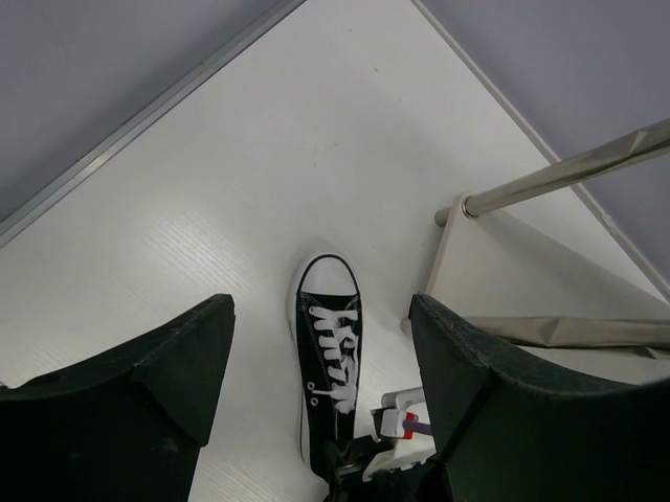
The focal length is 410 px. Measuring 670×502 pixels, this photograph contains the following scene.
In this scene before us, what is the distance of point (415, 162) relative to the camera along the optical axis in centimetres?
57.9

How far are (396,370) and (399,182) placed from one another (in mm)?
253

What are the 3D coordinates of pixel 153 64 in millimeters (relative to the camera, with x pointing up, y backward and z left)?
(200, -421, 192)

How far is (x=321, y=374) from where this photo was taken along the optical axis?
443mm

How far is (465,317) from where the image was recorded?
0.458 meters

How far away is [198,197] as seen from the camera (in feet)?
1.546

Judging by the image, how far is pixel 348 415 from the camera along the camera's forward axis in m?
0.442

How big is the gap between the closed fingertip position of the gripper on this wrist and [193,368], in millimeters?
55

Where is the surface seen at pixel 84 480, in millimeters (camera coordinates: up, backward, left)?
(-36, -66, 41)

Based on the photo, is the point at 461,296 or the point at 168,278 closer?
the point at 168,278

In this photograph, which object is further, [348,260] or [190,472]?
[348,260]

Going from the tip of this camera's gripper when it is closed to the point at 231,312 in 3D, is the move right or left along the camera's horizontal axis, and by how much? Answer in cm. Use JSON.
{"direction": "left", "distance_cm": 3.2}

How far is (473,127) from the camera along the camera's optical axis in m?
0.623

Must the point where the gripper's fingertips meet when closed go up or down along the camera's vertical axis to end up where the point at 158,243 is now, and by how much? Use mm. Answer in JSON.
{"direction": "up", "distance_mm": 31}

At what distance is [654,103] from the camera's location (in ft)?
1.734

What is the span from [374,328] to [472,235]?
17.2 centimetres

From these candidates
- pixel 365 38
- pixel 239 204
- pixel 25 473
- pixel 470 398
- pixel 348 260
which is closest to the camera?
pixel 25 473

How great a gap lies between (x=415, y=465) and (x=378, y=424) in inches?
2.10

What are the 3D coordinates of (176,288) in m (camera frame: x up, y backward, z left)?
(-0.035, -0.451, 0.178)

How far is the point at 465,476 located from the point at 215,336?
79 millimetres

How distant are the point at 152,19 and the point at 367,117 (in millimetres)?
287

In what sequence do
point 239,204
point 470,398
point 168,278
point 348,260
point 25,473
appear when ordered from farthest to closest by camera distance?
point 348,260
point 239,204
point 168,278
point 470,398
point 25,473

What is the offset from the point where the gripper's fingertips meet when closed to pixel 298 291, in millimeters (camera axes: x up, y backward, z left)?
(-24, -334, 40)

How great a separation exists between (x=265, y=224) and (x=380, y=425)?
0.910 ft

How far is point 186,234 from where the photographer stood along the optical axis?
1.514 ft

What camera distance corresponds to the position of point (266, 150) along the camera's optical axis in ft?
1.662
